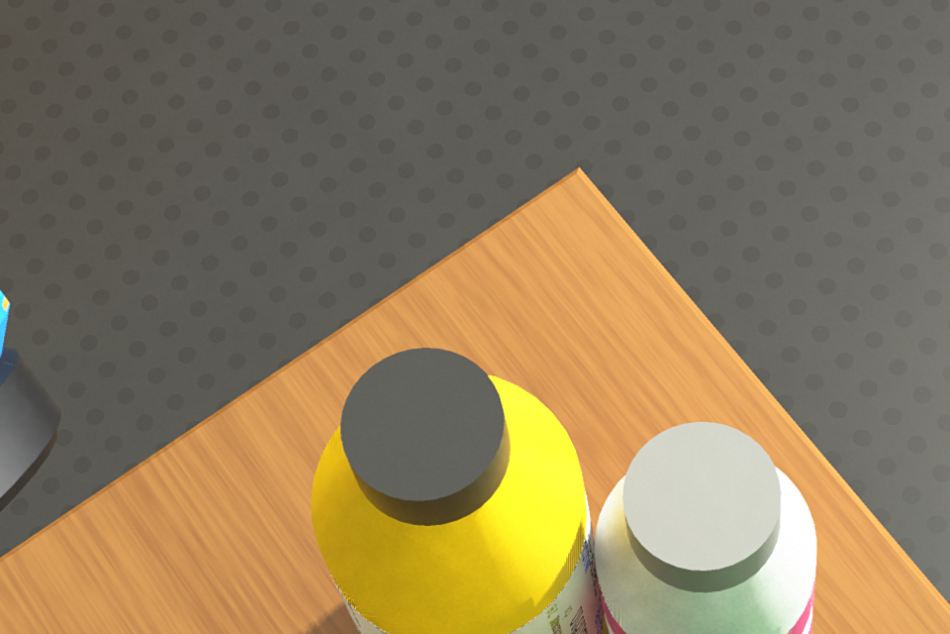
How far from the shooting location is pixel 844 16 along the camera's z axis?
1427mm

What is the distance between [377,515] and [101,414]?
944 millimetres

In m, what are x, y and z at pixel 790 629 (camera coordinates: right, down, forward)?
(0.063, 0.062, 0.479)

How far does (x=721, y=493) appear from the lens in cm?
45.3

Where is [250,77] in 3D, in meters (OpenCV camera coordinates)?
(-0.136, -0.145, 1.453)

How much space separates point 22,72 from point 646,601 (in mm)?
1073

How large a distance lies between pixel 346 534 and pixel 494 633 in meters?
0.035

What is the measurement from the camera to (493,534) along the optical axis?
1.463ft

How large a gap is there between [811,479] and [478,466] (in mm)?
144

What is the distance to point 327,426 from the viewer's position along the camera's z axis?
569 millimetres

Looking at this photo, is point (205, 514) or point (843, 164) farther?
point (843, 164)

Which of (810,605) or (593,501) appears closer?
(810,605)

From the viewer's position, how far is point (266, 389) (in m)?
0.575

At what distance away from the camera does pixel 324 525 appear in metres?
0.463

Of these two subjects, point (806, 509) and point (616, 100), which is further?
point (616, 100)

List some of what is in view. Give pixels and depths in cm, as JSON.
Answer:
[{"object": "bottle", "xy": [706, 540], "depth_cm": 44.9}]

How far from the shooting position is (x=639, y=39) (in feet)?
4.710

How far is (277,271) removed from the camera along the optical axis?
1.395 m
